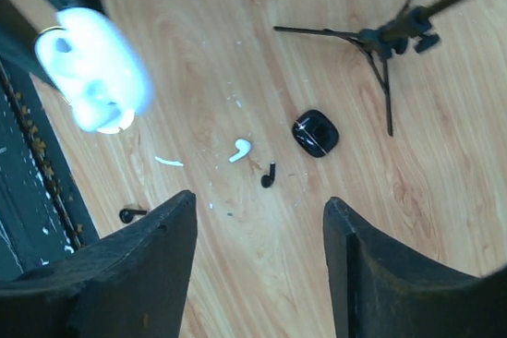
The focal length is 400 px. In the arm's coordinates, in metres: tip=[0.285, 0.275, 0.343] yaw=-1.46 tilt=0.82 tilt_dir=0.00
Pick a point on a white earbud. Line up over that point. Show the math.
White earbud: at (242, 144)
Where the gripper would land: (243, 153)
Offset right in the picture ~ -0.001 m
Offset up in the picture ~ 0.010 m
Picture right, in the arm's axes = (cos(yaw), sin(yaw)) = (cos(-1.46), sin(-1.46)) = (0.111, -0.994)
Picture up, in the arm's axes = (-sin(yaw), cos(yaw)) = (0.994, 0.111)
Move = offset right * picture right + offset up * picture up = -0.001 * (0.111, -0.994) + 0.010 * (0.994, 0.111) = (0.010, 0.002) m
Goal = tip + move = (0.285, 0.275) + (0.010, 0.002) = (0.295, 0.277) m
Length of the move = sqrt(0.010**2 + 0.002**2) = 0.010 m
Lined up already (within 0.02 m)? 0.010 < 0.02, so yes
